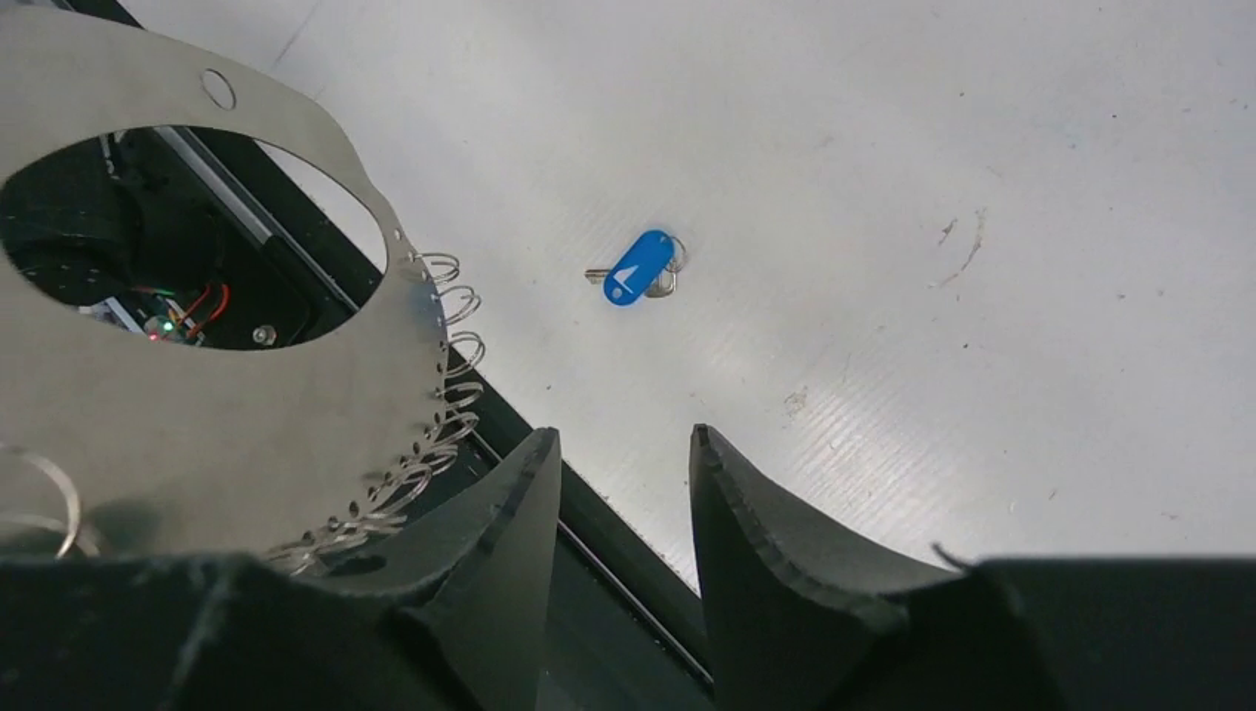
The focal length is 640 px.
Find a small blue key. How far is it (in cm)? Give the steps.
Position in the image: (647, 258)
Edges: (609, 300), (668, 235)
Size in the image = √((668 − 609)² + (300 − 235)²) = 88 px
Real size ≈ 4.9 cm
Distance = focal length × real size / size in the image = 640 × 4.9 / 88 = 35.6 cm
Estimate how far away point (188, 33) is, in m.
0.44
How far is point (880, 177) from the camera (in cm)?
33.2
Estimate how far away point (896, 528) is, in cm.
33.0
